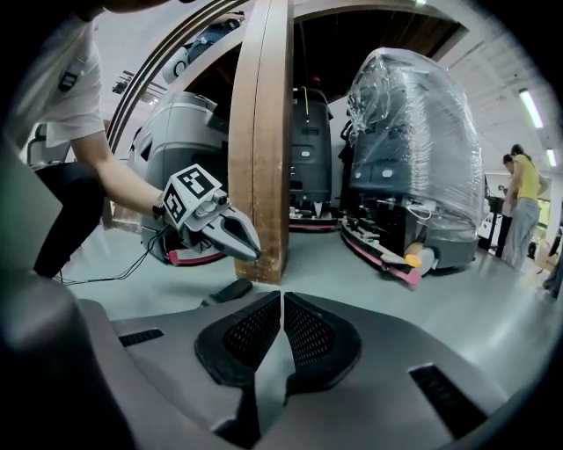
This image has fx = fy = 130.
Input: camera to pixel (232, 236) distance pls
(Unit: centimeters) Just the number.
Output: 21.7
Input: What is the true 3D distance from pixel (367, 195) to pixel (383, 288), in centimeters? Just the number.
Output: 46.3
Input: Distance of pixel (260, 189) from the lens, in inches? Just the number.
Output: 13.1
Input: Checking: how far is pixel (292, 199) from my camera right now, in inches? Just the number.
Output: 35.8
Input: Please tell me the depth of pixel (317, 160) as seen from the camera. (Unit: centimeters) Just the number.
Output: 81.6
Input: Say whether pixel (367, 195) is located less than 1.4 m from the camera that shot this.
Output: Yep
